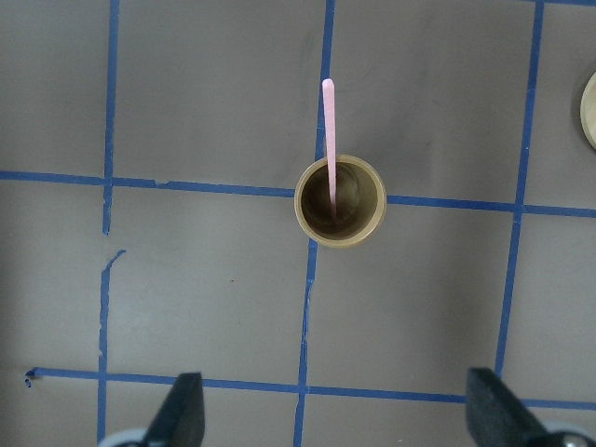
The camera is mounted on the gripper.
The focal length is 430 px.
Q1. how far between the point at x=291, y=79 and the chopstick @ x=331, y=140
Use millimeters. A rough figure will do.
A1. The straight-line distance between the point at x=291, y=79 and the chopstick @ x=331, y=140 is 184 mm.

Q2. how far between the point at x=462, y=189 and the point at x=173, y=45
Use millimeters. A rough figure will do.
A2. The straight-line distance between the point at x=462, y=189 and the point at x=173, y=45 is 368 mm.

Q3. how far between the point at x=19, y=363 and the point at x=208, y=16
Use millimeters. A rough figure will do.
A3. The straight-line distance between the point at x=19, y=363 and the point at x=208, y=16 is 472 mm.

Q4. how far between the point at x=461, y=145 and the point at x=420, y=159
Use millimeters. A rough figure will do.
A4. The straight-line distance between the point at x=461, y=145 and the point at x=420, y=159 is 49 mm.

